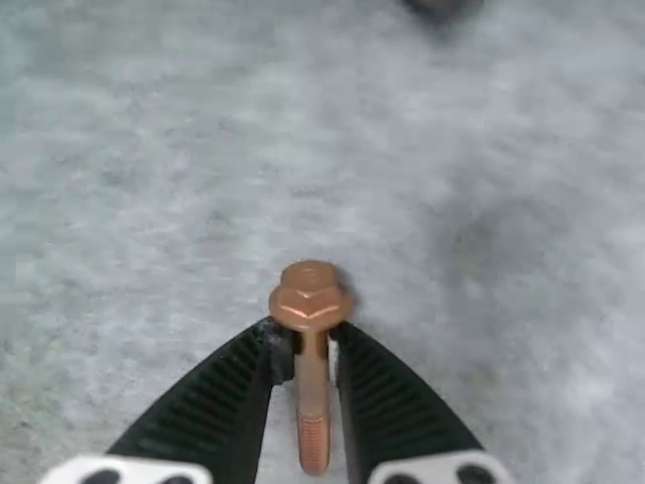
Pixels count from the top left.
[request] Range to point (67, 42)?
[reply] 100 millimeters
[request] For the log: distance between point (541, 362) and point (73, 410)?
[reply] 150 millimeters
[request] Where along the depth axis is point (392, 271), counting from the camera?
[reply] 125 millimeters
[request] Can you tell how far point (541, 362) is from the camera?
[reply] 139 millimeters
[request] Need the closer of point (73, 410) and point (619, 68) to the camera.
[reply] point (619, 68)
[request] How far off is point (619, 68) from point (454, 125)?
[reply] 37 millimeters
